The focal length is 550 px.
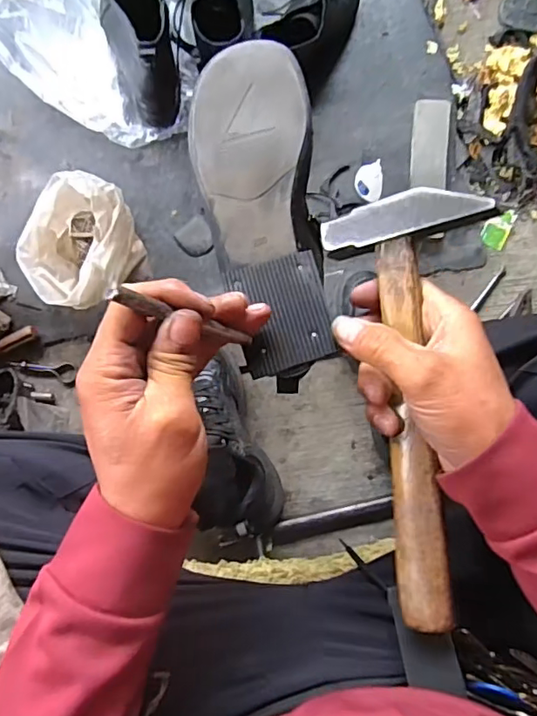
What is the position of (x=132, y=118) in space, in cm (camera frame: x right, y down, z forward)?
(-17.5, -30.9, 70.4)

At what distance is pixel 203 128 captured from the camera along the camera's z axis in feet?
1.181

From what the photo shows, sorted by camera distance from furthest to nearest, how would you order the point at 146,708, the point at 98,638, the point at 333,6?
the point at 333,6 > the point at 146,708 > the point at 98,638

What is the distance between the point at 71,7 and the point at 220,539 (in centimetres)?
67.1

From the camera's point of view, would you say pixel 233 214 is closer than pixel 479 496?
No

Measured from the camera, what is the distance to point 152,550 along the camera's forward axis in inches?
10.97

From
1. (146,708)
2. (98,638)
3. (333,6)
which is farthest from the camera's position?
(333,6)

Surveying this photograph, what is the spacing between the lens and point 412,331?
33.0 cm

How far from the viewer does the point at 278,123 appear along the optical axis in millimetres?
359

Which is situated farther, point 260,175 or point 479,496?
point 260,175

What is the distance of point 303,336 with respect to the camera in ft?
1.089

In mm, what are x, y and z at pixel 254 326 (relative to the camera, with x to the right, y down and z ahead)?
(-8, -18, 313)

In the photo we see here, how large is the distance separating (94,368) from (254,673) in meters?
0.235

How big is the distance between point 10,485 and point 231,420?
11.20 inches

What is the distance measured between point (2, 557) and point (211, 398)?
31.9 cm

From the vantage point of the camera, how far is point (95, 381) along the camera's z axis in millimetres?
270

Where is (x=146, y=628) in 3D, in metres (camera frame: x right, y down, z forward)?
(-0.063, 0.140, 0.282)

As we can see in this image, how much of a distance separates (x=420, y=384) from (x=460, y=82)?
593mm

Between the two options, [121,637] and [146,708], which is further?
[146,708]

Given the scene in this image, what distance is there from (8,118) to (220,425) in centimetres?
49.8

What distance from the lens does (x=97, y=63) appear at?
2.284 feet

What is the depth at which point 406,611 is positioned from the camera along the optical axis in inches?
12.48

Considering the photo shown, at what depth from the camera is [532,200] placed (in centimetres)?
71.4
